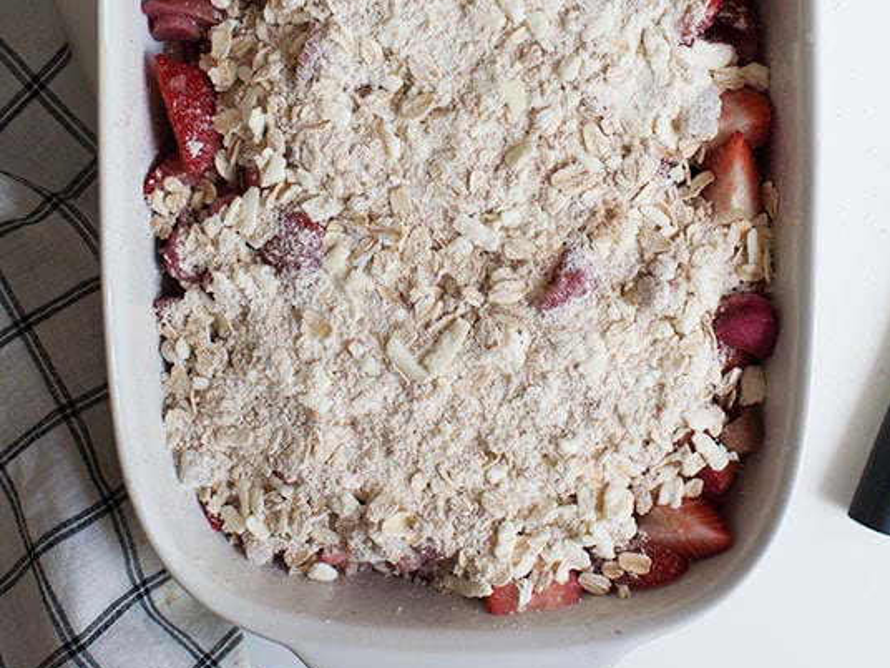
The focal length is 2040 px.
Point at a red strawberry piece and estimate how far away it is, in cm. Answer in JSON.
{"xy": [188, 110], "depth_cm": 59.8}
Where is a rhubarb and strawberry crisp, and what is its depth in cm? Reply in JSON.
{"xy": [460, 107], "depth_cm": 59.2}
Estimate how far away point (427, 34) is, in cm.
59.2
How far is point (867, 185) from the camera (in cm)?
67.3
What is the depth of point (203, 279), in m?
0.604
